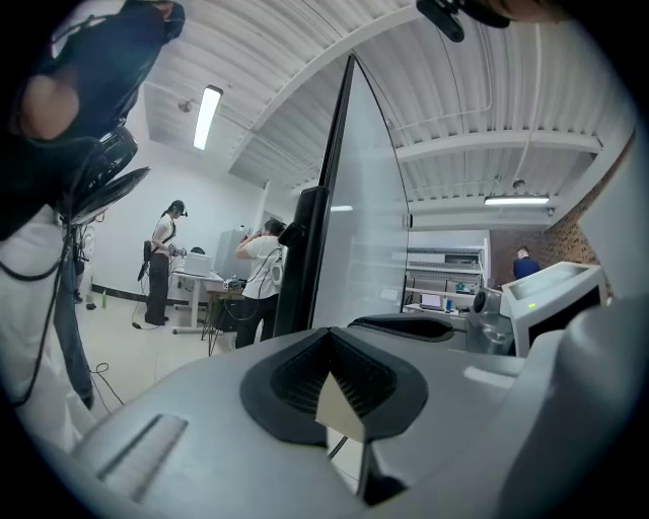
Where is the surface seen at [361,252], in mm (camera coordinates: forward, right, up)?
(294, 71, 9)

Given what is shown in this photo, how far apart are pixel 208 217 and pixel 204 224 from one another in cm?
15.5

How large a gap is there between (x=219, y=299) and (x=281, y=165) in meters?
2.540

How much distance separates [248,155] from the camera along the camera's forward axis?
2.347 m

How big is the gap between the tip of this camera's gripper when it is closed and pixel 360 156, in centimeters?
30.5

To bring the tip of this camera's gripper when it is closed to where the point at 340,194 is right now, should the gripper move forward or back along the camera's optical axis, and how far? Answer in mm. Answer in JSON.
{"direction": "forward", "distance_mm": 97}

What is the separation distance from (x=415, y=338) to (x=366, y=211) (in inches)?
10.30

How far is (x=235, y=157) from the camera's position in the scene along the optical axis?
2.205m

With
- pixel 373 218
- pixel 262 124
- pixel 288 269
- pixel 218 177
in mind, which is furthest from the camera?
pixel 218 177

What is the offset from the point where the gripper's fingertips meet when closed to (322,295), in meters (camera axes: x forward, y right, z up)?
(0.077, -0.011, 0.006)

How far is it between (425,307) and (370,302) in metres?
2.506

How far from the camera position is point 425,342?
0.090 metres

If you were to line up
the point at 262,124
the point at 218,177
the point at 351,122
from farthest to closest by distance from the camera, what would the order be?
the point at 218,177
the point at 262,124
the point at 351,122

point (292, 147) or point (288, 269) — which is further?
point (292, 147)

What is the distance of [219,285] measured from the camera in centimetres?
153.4

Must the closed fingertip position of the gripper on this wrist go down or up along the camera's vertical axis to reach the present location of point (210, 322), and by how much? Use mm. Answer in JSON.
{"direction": "down", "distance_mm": 841}

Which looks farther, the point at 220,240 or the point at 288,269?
the point at 220,240

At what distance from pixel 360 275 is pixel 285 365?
9.94 inches

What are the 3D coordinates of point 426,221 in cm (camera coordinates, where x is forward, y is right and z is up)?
(304.8, 229.0, 81.3)

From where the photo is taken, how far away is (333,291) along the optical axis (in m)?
0.209

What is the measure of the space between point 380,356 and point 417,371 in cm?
2.0

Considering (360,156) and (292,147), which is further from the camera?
(292,147)

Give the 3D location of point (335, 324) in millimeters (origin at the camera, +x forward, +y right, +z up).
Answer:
(221, 15, -103)

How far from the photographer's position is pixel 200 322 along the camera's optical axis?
1800 mm

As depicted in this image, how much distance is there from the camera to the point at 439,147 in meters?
1.414

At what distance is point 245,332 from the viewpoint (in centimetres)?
125.2

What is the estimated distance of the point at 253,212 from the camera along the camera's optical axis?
311.3 cm
